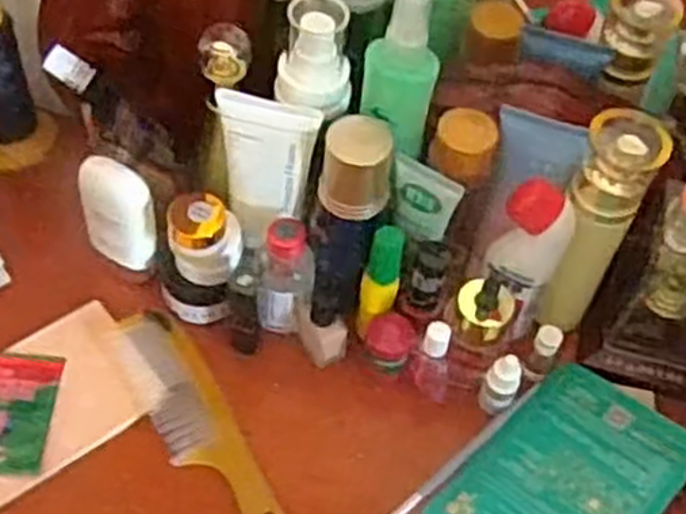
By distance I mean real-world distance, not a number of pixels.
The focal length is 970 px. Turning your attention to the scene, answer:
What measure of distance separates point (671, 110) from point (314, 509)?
1.146 feet

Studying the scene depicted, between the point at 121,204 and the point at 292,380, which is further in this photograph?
the point at 292,380

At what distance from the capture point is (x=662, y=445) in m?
0.571

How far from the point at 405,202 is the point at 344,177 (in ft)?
0.146

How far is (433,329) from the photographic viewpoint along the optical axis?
1.858ft

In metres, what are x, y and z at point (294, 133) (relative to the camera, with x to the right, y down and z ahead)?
(-0.027, -0.070, 0.545)

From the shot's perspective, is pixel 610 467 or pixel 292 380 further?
pixel 292 380

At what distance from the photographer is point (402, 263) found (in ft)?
1.933

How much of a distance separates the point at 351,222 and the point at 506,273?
101 mm

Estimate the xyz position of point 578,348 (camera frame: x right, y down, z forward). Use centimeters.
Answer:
(15.4, 6.0, 63.5)

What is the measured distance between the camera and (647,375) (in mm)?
624

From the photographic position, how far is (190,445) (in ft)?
1.871

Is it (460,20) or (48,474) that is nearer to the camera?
(48,474)

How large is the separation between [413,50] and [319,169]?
0.088 metres

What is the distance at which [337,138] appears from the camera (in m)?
0.527

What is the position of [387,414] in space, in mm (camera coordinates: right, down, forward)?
(29, 101, 624)

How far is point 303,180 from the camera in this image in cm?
56.5

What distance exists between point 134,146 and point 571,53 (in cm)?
28.4

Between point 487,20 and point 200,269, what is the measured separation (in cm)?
24.3

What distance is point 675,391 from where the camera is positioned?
61.9cm

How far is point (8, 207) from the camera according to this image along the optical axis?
2.283 feet
